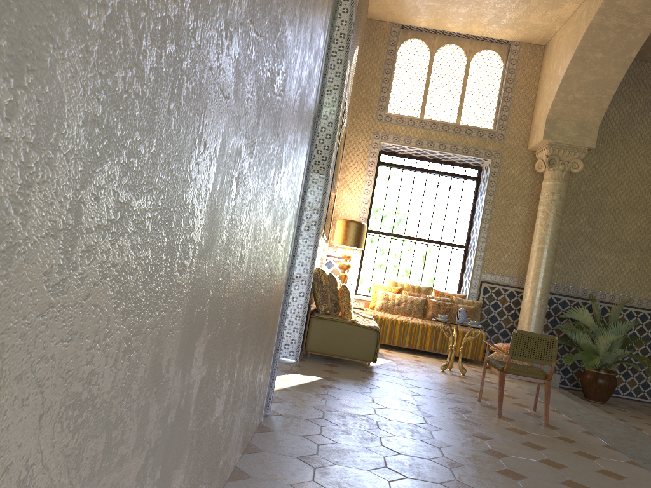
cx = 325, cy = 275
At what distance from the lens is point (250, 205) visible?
10.2ft

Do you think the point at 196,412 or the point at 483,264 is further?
the point at 483,264

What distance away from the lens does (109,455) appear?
1.62 m

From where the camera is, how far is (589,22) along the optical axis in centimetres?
1121

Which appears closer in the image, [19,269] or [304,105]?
[19,269]

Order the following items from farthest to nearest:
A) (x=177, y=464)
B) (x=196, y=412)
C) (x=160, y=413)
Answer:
1. (x=196, y=412)
2. (x=177, y=464)
3. (x=160, y=413)

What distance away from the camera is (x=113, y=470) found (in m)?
1.67

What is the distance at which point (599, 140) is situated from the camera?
1398 cm

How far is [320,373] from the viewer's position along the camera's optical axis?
8.54 meters

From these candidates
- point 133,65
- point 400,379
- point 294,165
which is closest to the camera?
point 133,65

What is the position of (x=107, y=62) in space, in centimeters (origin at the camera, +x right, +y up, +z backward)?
(-47, 46, -121)

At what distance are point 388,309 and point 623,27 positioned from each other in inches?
298

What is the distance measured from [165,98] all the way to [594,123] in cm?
1340

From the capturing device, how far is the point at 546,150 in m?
13.1

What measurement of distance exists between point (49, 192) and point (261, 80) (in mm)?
1940

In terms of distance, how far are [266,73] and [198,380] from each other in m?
1.59

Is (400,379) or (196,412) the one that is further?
(400,379)

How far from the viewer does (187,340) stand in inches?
88.6

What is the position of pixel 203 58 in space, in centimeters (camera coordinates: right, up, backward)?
(-40, 72, -186)

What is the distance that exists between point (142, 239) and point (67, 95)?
56cm

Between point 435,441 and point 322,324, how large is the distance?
13.3 ft

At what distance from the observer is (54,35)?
1.00 metres

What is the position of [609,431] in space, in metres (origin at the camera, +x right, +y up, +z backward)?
(4.02, -2.20, -7.95)
